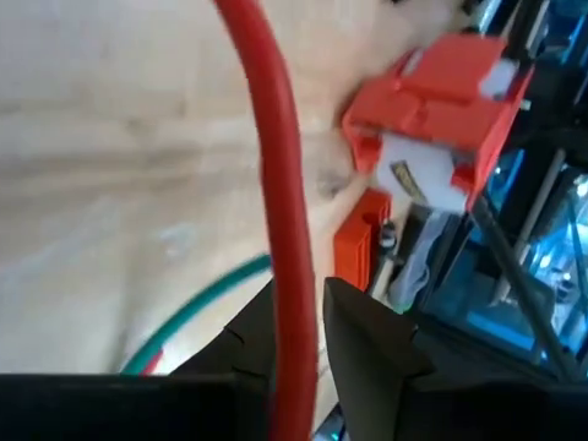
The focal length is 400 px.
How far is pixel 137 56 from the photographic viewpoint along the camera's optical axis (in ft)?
0.262

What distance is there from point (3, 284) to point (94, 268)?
2.1 centimetres

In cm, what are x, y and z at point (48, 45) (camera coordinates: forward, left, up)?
(6.4, 4.2, 3.0)

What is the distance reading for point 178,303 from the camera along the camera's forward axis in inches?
4.93

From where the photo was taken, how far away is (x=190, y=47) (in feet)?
0.299

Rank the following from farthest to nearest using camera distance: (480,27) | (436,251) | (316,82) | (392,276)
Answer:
(436,251), (392,276), (480,27), (316,82)

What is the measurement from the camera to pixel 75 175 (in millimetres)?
77

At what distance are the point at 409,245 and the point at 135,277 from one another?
1.066ft

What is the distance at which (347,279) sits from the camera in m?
0.242

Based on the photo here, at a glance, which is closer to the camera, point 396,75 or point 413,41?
point 396,75

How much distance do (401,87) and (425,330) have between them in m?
0.516

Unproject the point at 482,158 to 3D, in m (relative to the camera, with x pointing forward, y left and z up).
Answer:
(0.156, -0.070, 0.023)

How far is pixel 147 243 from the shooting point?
0.338 feet

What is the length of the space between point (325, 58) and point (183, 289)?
96 mm

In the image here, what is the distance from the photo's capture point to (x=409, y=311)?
0.633 meters

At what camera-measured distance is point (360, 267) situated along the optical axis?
234 mm

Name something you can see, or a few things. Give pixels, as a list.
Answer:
- red cord (275,221)

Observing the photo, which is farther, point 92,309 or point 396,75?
point 396,75
